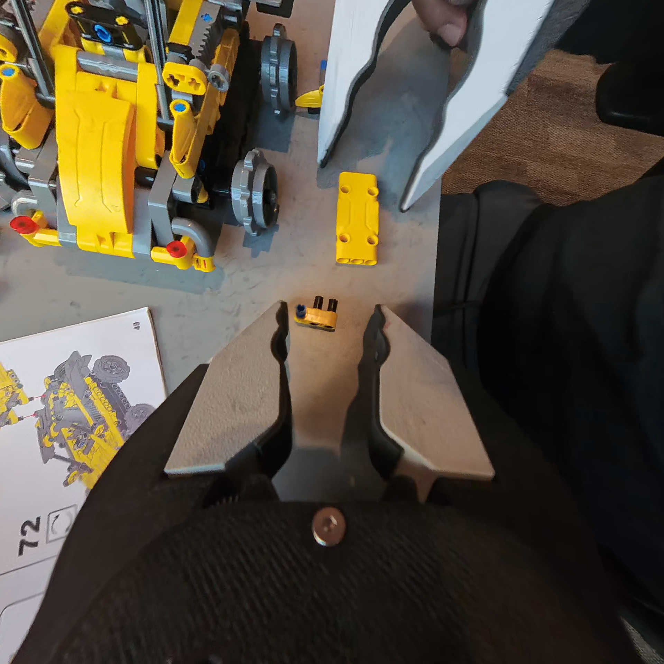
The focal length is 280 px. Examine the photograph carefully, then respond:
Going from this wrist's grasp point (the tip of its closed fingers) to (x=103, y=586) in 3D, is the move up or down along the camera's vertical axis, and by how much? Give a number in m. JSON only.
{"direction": "down", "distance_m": 0.057}

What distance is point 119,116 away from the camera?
0.111 metres

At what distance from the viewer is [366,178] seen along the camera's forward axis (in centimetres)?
16.9

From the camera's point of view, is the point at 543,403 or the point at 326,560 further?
the point at 543,403

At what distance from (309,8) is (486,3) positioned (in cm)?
15.5

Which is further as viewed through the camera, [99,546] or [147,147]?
[147,147]

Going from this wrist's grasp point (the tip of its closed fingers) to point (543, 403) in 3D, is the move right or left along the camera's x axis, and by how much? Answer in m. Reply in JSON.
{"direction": "right", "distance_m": 0.159}

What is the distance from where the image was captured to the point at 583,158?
1080mm

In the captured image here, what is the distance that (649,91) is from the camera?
27.2 cm

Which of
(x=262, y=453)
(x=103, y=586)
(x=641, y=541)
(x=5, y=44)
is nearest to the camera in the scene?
(x=103, y=586)

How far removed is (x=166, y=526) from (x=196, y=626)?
0.062ft

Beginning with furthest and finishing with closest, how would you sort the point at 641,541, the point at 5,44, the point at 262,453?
1. the point at 641,541
2. the point at 5,44
3. the point at 262,453

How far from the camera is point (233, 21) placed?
0.412 ft

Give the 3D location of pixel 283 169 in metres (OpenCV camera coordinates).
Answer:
(-0.030, -0.101, 0.173)

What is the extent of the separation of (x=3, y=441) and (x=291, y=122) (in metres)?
0.230

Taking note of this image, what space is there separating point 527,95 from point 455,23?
4.666ft

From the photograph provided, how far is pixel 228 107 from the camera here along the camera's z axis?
0.491ft

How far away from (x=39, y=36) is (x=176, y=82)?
0.198ft

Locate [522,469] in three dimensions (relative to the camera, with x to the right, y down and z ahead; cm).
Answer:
(4.3, 3.1, 6.3)

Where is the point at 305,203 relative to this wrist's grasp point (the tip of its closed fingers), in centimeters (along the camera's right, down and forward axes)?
(-1.6, -6.3, 1.8)

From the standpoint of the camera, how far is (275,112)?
167 millimetres

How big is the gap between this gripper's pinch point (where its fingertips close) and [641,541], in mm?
246

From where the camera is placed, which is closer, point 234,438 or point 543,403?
point 234,438

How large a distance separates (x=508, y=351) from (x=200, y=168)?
0.256m

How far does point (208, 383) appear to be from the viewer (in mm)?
85

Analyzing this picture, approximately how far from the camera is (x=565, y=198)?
1035mm

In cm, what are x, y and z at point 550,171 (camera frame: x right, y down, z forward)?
(82.7, -60.6, 105.4)
